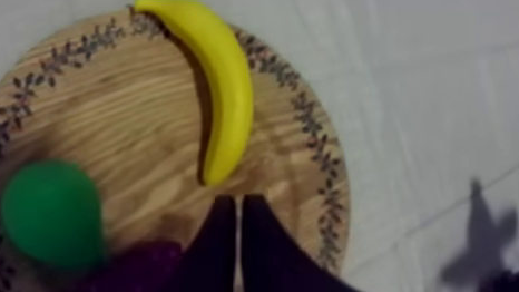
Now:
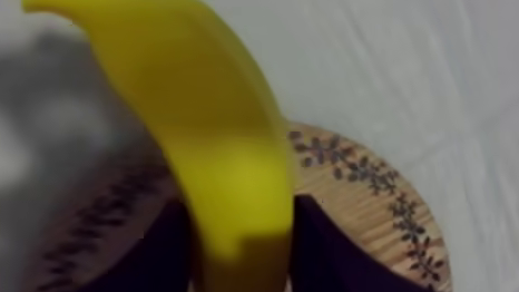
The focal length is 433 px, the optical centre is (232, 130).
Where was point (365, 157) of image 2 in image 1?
[274, 57]
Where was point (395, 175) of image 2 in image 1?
[298, 76]
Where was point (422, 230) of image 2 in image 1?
[320, 127]
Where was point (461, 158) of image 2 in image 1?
[358, 91]
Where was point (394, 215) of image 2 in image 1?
[296, 108]
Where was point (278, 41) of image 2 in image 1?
out of view
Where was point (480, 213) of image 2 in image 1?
[374, 141]
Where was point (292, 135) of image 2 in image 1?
hidden
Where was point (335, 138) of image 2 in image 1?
[254, 35]
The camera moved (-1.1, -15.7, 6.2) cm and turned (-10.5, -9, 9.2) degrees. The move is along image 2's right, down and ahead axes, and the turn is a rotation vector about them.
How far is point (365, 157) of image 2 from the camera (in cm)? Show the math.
In image 1: (274, 57)
Lens distortion: too large to triangulate
Depth ≈ 27.8 cm
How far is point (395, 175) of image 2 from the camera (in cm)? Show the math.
In image 1: (298, 76)
Lens distortion: too large to triangulate
Depth ≈ 28.4 cm
